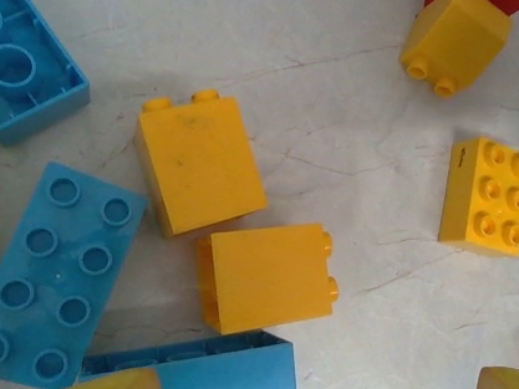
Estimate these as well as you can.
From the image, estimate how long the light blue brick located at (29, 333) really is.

6.2 cm.

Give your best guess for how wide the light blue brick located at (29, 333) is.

3.1 cm.

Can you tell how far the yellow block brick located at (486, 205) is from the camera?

21.2 cm.

